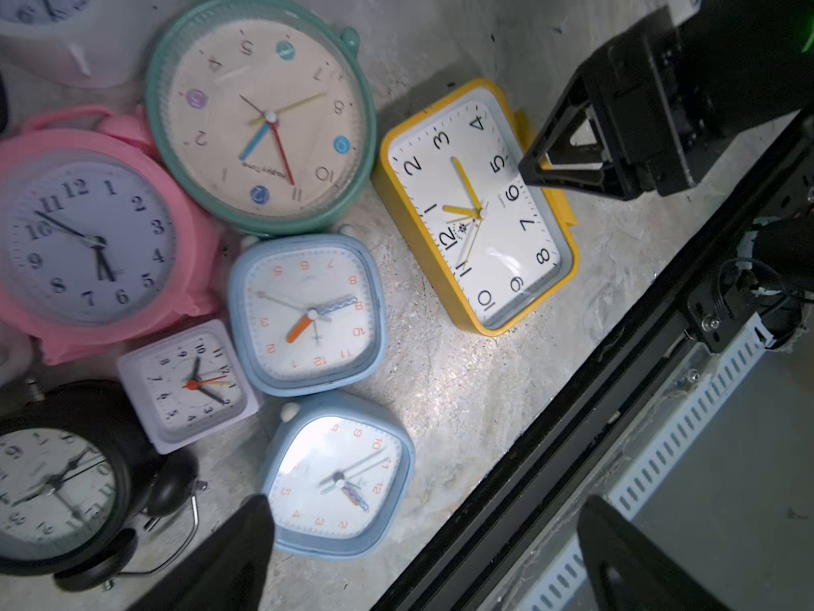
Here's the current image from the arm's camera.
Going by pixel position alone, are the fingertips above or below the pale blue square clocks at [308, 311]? Below
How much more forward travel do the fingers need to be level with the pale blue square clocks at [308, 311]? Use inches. 5 inches
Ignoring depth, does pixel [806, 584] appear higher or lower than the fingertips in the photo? Lower
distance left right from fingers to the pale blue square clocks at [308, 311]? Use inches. Left by 3 inches
